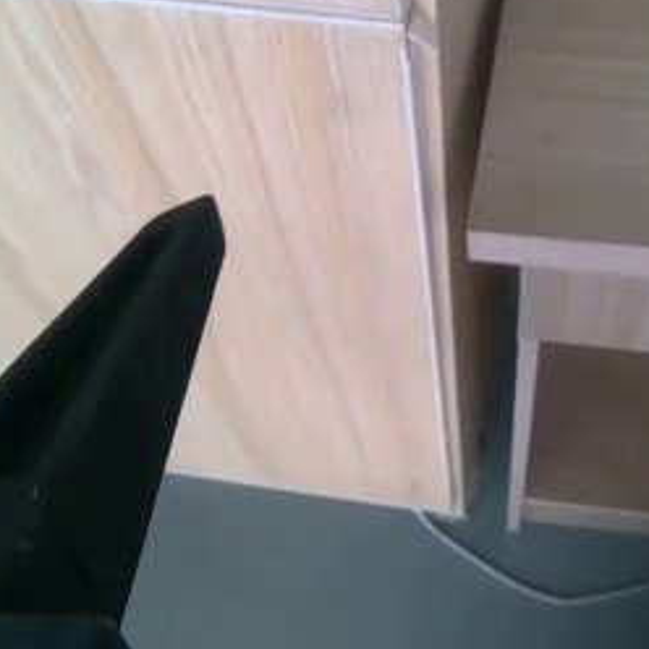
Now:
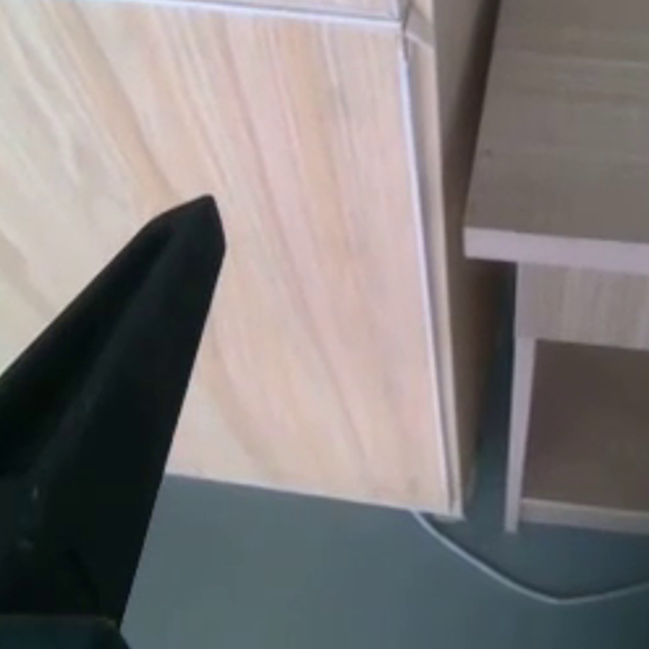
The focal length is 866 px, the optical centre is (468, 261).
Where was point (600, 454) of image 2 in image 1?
[602, 454]
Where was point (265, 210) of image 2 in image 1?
[266, 211]
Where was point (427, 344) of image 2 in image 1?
[429, 346]
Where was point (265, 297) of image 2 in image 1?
[266, 298]
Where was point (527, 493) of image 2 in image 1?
[530, 493]
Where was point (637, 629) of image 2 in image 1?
[639, 630]
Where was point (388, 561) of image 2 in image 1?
[390, 561]
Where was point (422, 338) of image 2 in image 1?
[424, 340]
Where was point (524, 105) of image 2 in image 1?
[528, 107]
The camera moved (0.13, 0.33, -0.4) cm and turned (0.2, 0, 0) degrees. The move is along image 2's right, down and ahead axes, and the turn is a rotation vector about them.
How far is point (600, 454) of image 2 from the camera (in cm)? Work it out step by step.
Same point in image 1: (602, 454)
Lens distortion: small
Corrected for the turn = (602, 454) rotated by (-0.2, 0, 0) degrees = (602, 457)
Parallax in y = 457 - 454 = 3 px, too small to triangulate
Depth by eye ≈ 101.6 cm
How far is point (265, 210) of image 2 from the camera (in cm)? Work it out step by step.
Same point in image 1: (266, 211)
Lens distortion: small
Corrected for the turn = (266, 211) rotated by (-0.2, 0, 0) degrees = (266, 214)
Parallax in y = 214 - 210 = 4 px, too small to triangulate
Depth by eye ≈ 52.8 cm
